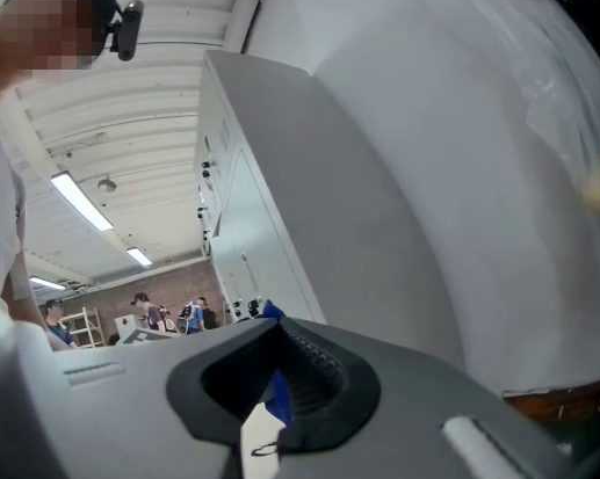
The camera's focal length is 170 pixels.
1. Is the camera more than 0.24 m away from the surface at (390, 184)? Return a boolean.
true
